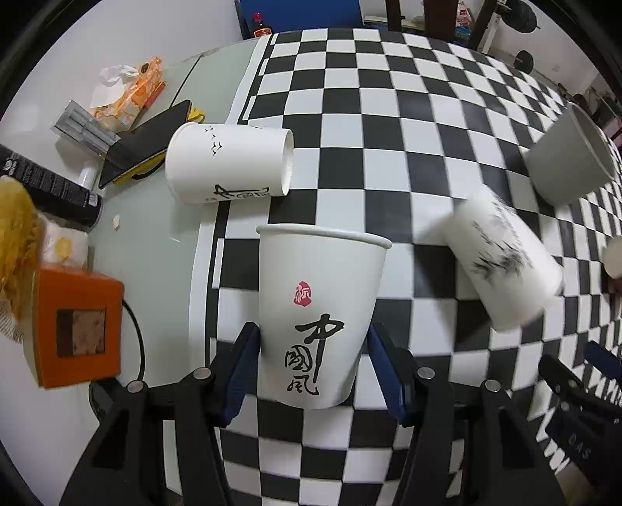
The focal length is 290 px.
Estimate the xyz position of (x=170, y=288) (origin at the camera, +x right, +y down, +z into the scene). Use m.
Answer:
(-0.122, 0.021, 0.185)

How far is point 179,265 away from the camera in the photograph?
0.615ft

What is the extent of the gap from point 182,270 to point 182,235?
3.1 cm

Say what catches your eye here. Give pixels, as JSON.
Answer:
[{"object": "orange box", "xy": [74, 331]}, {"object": "red seal", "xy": [303, 294]}]

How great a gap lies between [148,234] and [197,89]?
0.217m

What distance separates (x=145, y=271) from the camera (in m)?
0.196

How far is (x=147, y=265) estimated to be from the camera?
19.7 cm

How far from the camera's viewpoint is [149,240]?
20.2 cm

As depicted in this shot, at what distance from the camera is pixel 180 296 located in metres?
0.181

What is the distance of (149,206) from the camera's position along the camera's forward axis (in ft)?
0.696

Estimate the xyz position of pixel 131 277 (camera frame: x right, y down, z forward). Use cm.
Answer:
(-18.2, 1.5, 19.8)

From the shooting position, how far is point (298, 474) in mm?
135

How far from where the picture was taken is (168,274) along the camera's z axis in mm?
189
